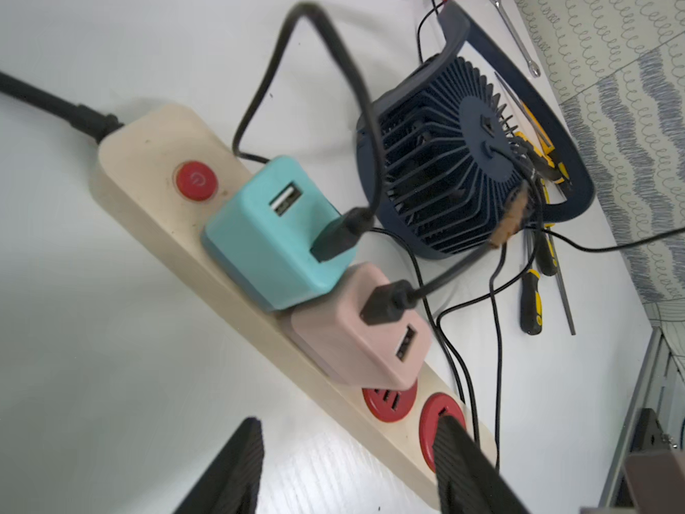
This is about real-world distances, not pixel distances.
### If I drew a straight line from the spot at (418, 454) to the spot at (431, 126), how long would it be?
~16.9 centimeters.

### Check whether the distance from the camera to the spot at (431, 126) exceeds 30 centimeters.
No.

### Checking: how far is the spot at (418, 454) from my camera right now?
~17.6 centimeters.

